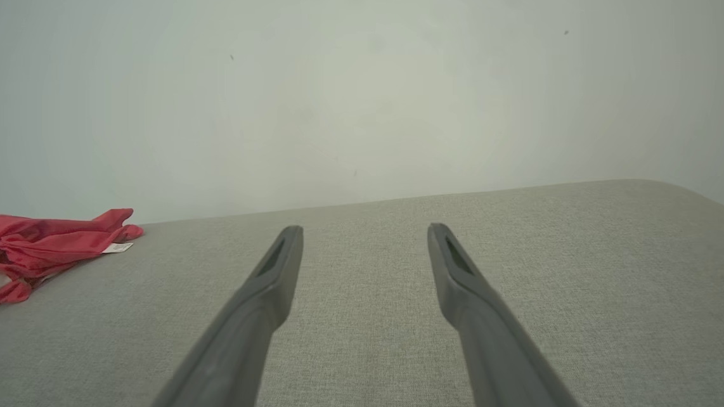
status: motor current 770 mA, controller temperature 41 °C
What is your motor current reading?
770 mA
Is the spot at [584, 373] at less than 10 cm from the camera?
nope
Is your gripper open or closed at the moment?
My gripper is open.
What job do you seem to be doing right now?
I may be about to handle some cloth, but the view doesn't make the task certain.
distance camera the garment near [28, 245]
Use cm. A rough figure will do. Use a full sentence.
The distance from the camera to the garment near [28, 245] is 39 cm.
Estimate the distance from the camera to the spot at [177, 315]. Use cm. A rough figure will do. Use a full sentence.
The spot at [177, 315] lies at roughly 29 cm from the camera.
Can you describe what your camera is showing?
I see a grey, fabric-like surface in front of a pale wall, with a crumpled red cloth at the left edge and my two gripper fingers in the foreground.
